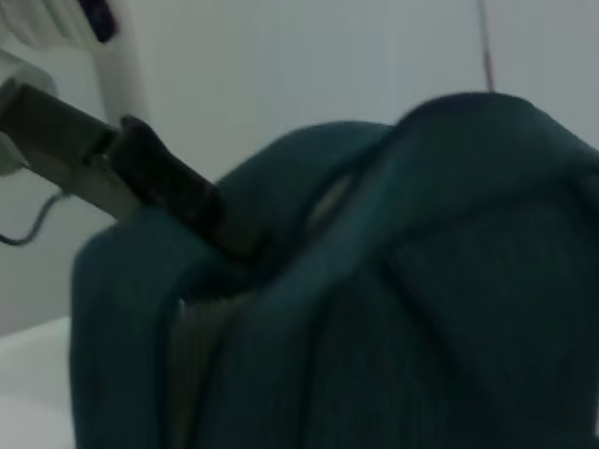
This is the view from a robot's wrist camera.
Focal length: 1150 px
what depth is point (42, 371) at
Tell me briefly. Roughly 80.2 centimeters.
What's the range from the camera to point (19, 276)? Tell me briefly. Depth: 164.4 centimeters.
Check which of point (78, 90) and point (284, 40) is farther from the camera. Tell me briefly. Point (78, 90) sits farther back.
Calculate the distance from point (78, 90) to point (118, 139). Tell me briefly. approx 102.0 centimeters
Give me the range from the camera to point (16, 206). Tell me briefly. About 158.4 centimeters from the camera.
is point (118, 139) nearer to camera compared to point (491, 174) nope
